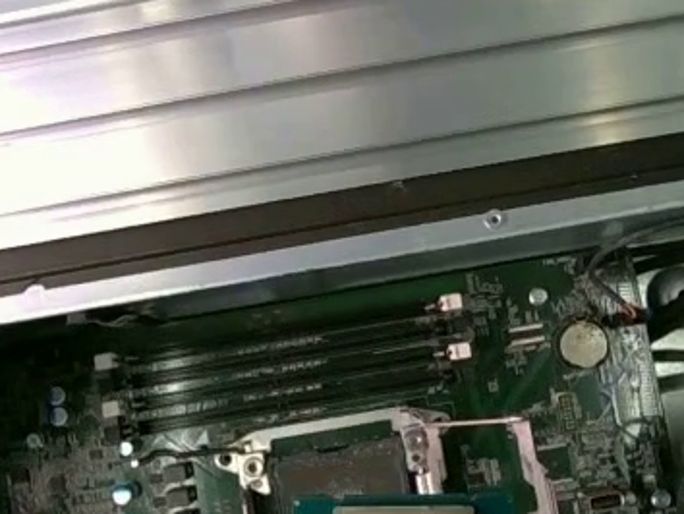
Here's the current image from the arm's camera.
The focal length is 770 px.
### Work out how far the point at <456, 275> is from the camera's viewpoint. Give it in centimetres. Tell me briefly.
Estimated at 33.5 centimeters.

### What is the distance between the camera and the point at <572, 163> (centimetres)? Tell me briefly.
Roughly 18.9 centimeters.

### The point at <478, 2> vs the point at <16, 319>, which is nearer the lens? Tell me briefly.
The closer one is the point at <16, 319>.

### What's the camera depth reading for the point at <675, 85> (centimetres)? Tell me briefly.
I'd say 36.5 centimeters.

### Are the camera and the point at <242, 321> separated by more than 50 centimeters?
no

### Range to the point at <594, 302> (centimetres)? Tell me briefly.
I'd estimate 33.1 centimeters.

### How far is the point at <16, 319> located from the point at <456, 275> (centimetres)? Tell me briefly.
About 19.5 centimeters, straight-line.

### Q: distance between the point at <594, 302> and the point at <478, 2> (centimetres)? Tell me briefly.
approx 15.7 centimeters

